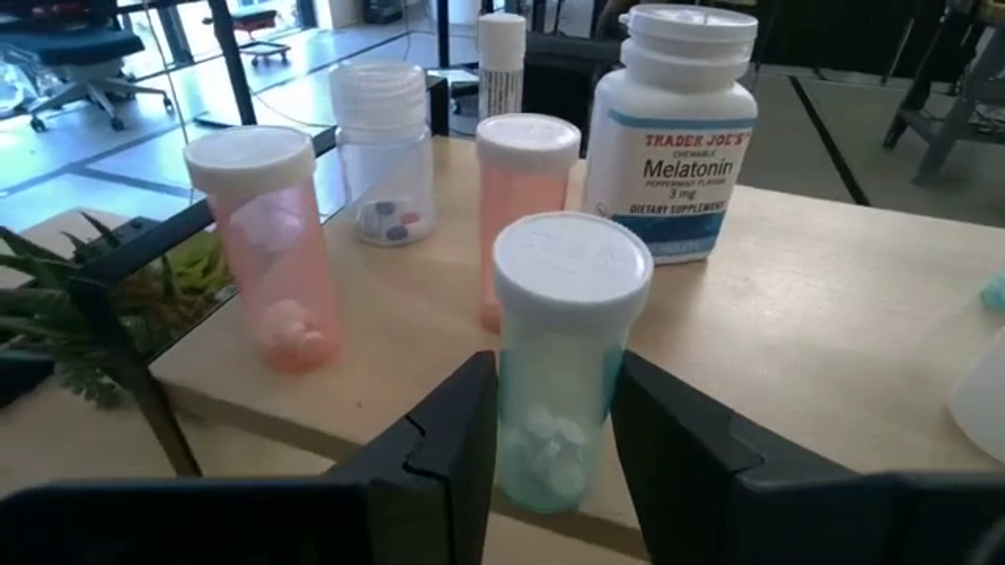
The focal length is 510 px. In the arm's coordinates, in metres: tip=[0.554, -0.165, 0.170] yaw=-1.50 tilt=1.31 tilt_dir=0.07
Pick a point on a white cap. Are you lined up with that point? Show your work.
White cap: at (572, 259)
Where the gripper would land if it went straight down: (563, 371)
Gap right in the image ~ -0.001 m
Gap up in the image ~ -0.005 m, ignoring height (the point only appears above the landing spot because of the viewpoint)
Image right, in the arm's axes = (cos(yaw), sin(yaw)) = (cos(-1.50), sin(-1.50)) = (0.071, -0.997)
Image up, in the arm's axes = (-sin(yaw), cos(yaw)) = (0.997, 0.071)
Move = gap right * image right + gap up * image up = -0.001 * (0.071, -0.997) + (-0.005) * (0.997, 0.071) = (-0.005, 0.001) m
New position = tip + move = (0.554, -0.165) + (-0.005, 0.001) = (0.549, -0.164) m
Length of the move = sqrt((-0.005)**2 + 0.001**2) = 0.005 m
Lined up (within 0.02 m)? 0.005 < 0.02, so yes
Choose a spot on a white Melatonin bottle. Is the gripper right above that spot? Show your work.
White Melatonin bottle: at (676, 134)
Where the gripper would land if it went straight down: (563, 371)
Gap right in the image ~ 0.040 m
Gap up in the image ~ 0.078 m
Image right, in the arm's axes = (cos(yaw), sin(yaw)) = (cos(-1.50), sin(-1.50)) = (0.071, -0.997)
Image up, in the arm's axes = (-sin(yaw), cos(yaw)) = (0.997, 0.071)
Move = gap right * image right + gap up * image up = 0.040 * (0.071, -0.997) + 0.078 * (0.997, 0.071) = (0.081, -0.034) m
New position = tip + move = (0.554, -0.165) + (0.081, -0.034) = (0.635, -0.199) m
Length of the move = sqrt(0.081**2 + (-0.034)**2) = 0.088 m
Lined up (within 0.02 m)? 0.088 >= 0.02, so no
